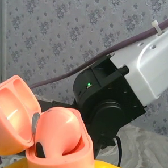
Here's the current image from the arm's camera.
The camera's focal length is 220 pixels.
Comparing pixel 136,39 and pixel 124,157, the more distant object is pixel 124,157.
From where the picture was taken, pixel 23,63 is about 783 mm away.
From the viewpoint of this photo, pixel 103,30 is 664 mm away.
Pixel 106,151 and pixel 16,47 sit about 469 mm from each other.
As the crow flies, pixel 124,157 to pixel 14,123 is 533 mm.
